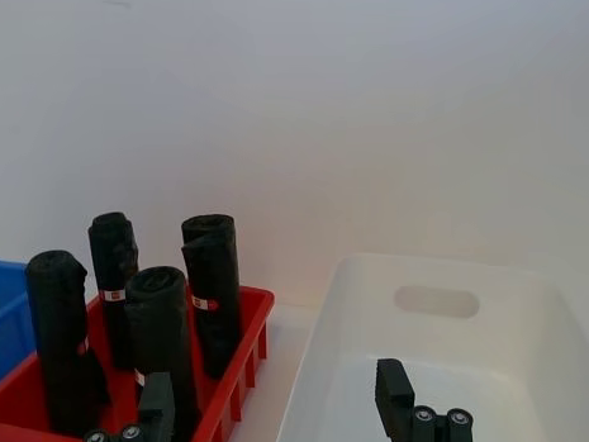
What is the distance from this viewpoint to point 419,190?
0.532 meters

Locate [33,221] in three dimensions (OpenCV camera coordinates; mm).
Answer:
(-364, 0, 671)

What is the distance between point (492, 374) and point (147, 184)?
0.434m

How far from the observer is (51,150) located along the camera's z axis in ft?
2.029

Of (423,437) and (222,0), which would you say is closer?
(423,437)

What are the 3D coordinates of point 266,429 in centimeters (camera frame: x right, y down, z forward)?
(-2.4, 18.2, 43.1)

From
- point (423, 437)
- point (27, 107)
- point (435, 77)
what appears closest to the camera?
point (423, 437)

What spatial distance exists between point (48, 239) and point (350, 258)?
444mm

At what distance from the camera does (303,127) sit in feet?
1.754

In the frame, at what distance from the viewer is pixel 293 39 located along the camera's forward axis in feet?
1.647

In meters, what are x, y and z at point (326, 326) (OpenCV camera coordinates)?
(0.026, 0.089, 0.425)

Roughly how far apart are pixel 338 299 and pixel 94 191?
35.5 centimetres

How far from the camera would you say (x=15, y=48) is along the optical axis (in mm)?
574

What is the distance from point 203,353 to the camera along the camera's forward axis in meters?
0.472

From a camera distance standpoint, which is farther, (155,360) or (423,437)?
(155,360)

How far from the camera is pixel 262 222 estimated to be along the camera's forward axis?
0.591 m

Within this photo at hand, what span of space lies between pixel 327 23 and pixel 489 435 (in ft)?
1.309

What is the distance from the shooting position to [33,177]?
642 mm

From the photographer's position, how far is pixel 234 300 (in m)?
0.458

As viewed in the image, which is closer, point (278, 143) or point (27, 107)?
point (278, 143)

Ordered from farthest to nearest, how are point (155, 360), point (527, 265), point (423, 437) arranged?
point (527, 265)
point (155, 360)
point (423, 437)

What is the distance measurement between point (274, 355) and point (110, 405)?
171 millimetres

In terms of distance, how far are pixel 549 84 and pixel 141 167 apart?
0.442 meters
